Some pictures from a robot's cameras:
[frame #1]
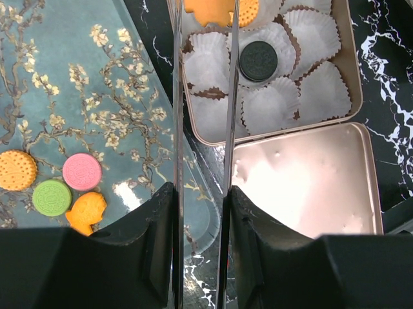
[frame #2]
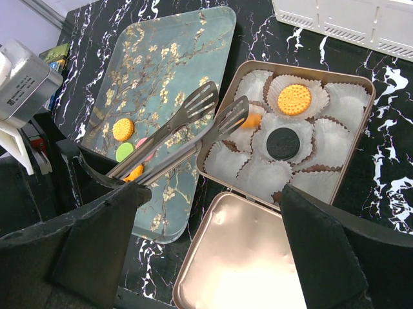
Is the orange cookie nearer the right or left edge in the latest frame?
right
